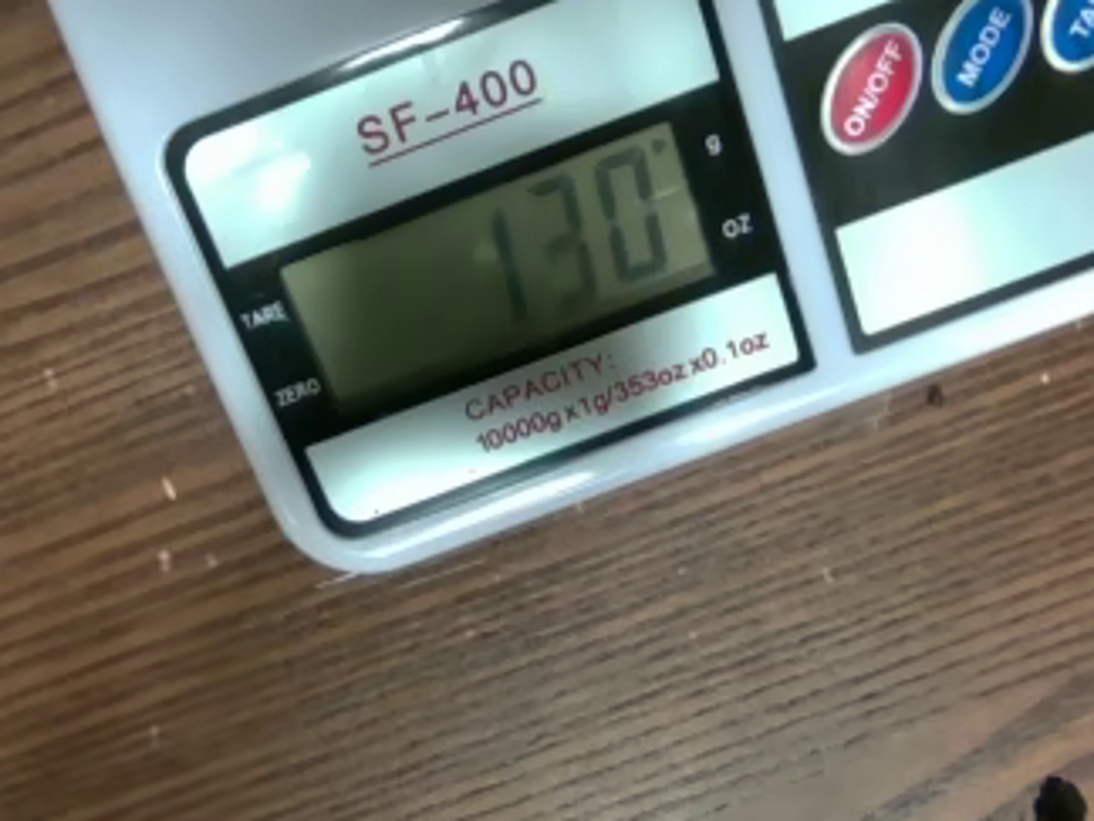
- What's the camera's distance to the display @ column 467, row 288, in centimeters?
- About 13.9 cm from the camera.
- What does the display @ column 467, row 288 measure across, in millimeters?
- About 20 mm across.
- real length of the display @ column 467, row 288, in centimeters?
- Estimated 5.1 cm.
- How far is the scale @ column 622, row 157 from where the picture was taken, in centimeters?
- Approximately 13.5 cm.
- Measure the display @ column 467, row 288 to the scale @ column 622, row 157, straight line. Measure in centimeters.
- Around 2.5 cm.
